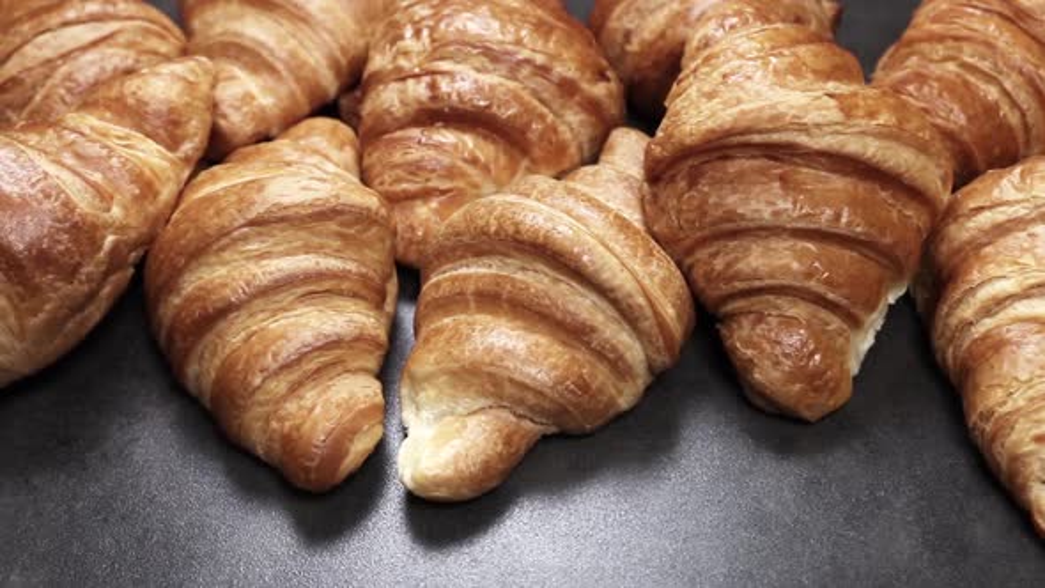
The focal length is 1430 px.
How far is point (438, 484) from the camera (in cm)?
45.8
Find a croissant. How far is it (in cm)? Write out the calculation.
Pixel: (280, 300)
Edge pixels: (270, 144), (301, 487)
Apparent span = √((301 - 270)² + (487 - 144)²) = 344 px
Actual span ≈ 11.5 cm
Distance from the camera = focal length × actual span / apparent span = 1430 × 11.5 / 344 = 47.8 cm
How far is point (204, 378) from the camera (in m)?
0.479
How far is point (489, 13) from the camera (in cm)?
52.5
